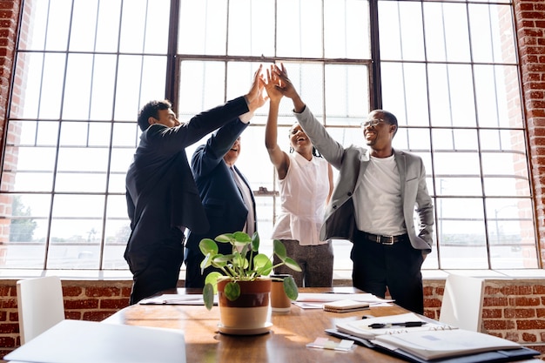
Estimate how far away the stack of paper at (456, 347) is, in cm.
80.1
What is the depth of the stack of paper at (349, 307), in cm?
126.9
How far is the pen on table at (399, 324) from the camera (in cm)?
98.6
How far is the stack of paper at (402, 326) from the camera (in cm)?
97.3
